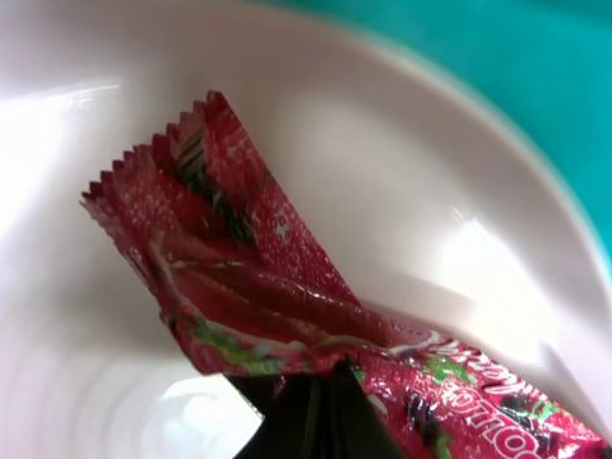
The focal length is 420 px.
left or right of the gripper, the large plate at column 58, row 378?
left

